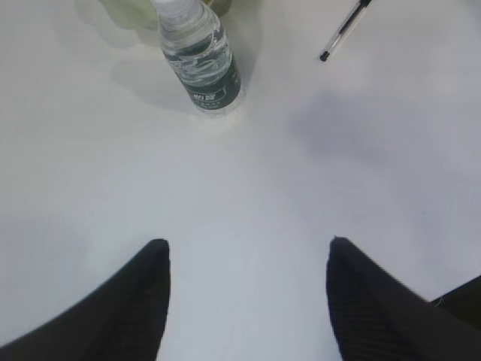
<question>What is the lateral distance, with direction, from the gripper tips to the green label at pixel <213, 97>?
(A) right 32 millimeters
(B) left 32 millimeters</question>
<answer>B</answer>
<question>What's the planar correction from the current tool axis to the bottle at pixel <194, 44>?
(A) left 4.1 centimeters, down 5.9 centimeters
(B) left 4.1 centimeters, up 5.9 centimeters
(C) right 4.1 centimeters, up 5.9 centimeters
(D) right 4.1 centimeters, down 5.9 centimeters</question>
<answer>B</answer>
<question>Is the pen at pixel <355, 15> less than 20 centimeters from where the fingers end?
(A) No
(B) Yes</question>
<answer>A</answer>
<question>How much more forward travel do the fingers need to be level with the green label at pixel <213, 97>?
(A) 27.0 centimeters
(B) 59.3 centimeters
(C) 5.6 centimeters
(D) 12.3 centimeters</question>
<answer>A</answer>
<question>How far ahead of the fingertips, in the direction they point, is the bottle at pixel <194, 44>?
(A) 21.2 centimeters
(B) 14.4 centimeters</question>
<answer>A</answer>
